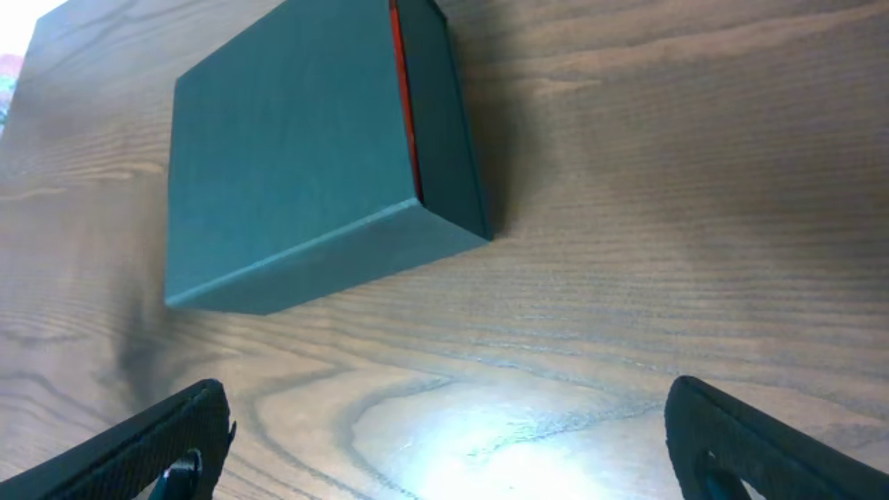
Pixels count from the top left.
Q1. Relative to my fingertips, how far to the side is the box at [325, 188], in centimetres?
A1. 6.0 left

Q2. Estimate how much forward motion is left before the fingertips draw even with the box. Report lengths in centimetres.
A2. 15.2

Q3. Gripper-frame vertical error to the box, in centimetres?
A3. 0.3 up

